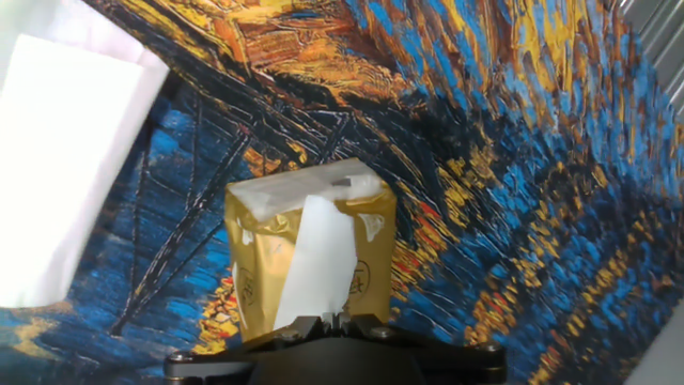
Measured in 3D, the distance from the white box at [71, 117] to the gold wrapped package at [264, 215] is ten centimetres.
